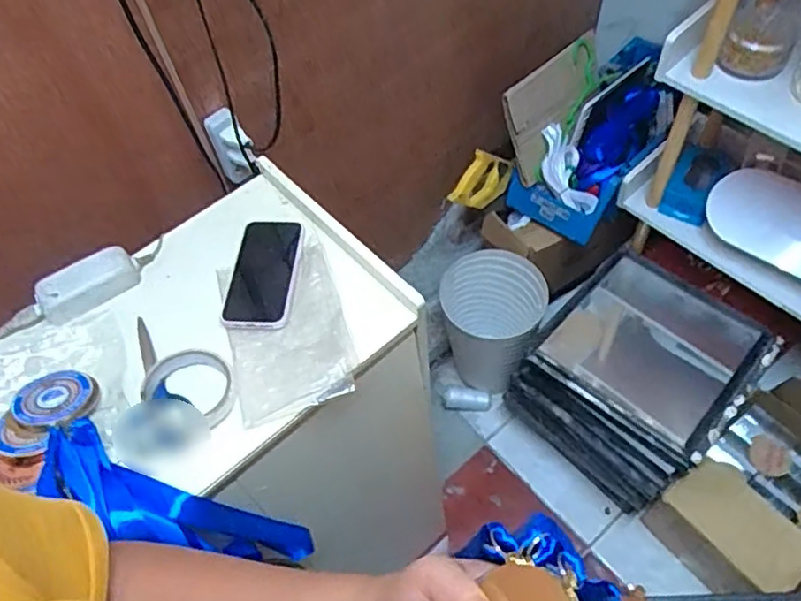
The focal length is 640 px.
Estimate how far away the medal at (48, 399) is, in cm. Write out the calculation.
Edges: (11, 415), (97, 383)
Actual span ≈ 9.1 cm
Span in the image = √((97 − 11)² + (415 − 383)²) = 92 px
Depth = focal length × actual span ÷ span in the image = 640 × 9.1 ÷ 92 = 63.3 cm
